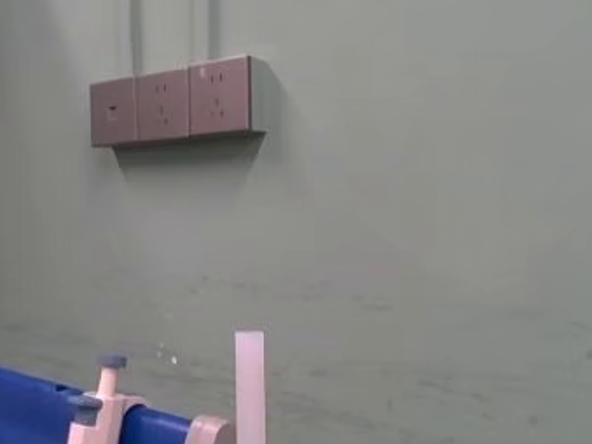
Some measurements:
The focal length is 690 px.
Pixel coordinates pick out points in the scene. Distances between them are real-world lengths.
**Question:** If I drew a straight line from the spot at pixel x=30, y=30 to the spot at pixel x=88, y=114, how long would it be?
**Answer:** 19.0 cm

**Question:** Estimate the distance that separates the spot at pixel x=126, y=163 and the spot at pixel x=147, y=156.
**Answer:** 3.9 cm

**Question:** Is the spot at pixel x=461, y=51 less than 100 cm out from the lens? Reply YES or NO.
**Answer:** YES

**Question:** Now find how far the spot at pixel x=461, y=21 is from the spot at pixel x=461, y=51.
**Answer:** 2.9 cm

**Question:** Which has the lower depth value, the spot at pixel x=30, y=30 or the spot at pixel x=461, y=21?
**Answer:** the spot at pixel x=461, y=21

